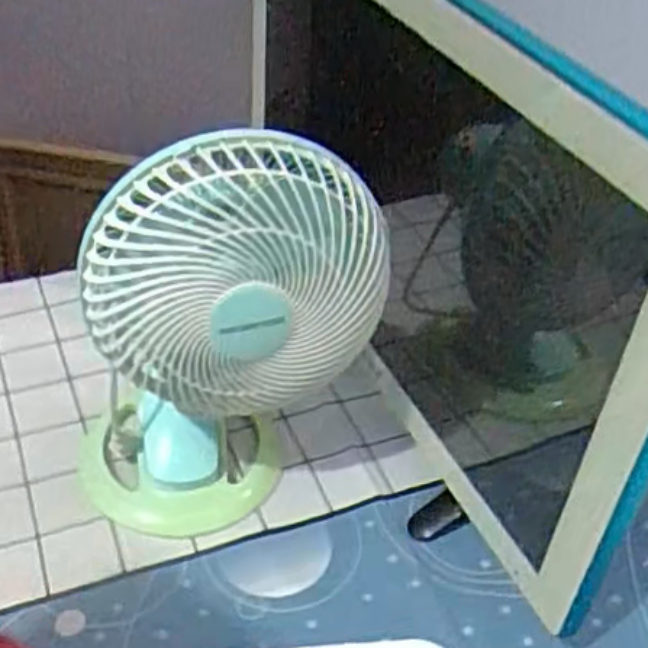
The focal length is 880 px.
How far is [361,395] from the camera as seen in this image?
2.653 feet

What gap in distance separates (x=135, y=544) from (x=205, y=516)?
0.204 ft

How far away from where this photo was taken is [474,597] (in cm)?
68.4

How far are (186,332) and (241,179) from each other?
0.366 ft

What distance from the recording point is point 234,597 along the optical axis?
0.677 meters

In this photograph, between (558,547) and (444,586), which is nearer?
(558,547)

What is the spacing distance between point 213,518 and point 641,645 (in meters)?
0.347

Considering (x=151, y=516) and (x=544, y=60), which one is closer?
(x=544, y=60)

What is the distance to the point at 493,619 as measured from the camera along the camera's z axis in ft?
2.196

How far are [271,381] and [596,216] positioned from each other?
0.289 m

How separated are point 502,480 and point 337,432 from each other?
0.499 ft

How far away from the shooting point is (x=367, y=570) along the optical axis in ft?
2.285

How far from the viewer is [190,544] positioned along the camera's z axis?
0.726 m

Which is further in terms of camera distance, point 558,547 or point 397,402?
point 397,402

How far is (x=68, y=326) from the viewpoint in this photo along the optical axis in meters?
0.925

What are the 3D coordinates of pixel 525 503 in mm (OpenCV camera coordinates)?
(171, 153, 751)

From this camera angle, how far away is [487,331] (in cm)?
83.0

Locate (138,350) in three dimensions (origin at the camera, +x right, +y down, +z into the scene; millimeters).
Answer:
(-128, 18, 597)

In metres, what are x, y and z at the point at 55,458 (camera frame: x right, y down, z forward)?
(-0.242, 0.122, 0.782)

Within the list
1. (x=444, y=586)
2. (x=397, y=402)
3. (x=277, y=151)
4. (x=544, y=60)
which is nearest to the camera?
(x=544, y=60)

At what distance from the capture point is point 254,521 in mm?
747

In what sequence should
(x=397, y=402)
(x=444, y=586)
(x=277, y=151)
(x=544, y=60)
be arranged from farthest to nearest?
(x=397, y=402), (x=444, y=586), (x=277, y=151), (x=544, y=60)

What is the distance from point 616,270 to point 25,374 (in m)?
0.562
